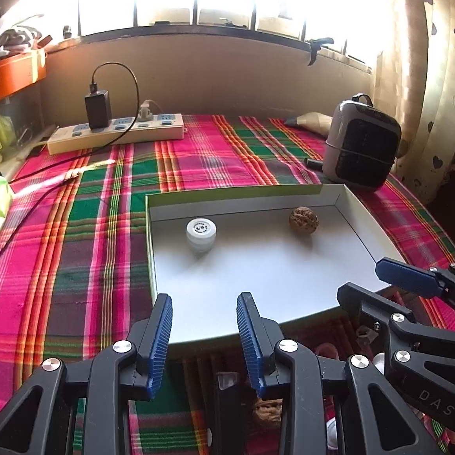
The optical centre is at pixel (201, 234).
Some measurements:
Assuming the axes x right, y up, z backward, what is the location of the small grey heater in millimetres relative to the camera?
(223, 131, -266)
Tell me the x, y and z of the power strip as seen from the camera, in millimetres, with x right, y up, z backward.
(-143, 190, -366)
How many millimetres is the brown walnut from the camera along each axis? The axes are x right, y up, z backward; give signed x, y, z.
(100, 17, -229)
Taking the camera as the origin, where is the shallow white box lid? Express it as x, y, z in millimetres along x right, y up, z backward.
(52, -35, -206)
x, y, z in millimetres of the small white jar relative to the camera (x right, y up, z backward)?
(-2, 4, -213)
